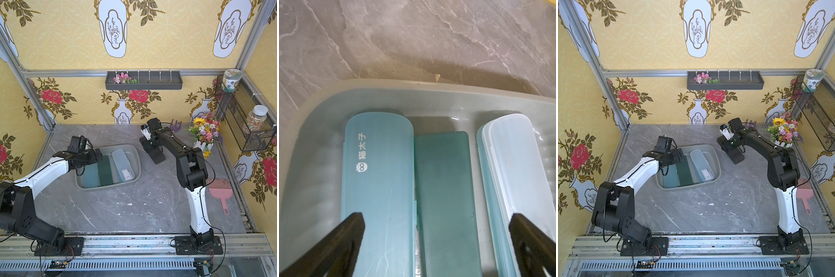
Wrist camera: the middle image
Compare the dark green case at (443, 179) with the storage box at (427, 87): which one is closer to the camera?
storage box
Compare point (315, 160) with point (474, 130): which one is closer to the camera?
point (315, 160)
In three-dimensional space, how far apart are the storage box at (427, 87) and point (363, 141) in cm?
8.6
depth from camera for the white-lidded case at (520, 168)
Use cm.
19.6
